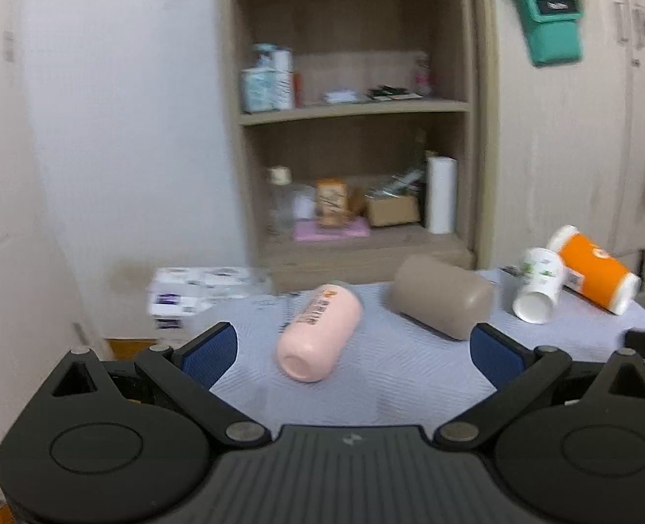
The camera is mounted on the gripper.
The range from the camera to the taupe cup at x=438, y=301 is 373 mm.
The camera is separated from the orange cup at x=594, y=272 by 383 mm.
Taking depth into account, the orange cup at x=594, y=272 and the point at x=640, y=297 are 780 mm apart.
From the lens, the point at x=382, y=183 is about 998 mm away.
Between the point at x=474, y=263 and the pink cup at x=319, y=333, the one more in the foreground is the pink cup at x=319, y=333.
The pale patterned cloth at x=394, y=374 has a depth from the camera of 354 mm.
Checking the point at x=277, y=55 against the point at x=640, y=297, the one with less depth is the point at x=277, y=55.
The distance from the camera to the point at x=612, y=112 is 568 mm.
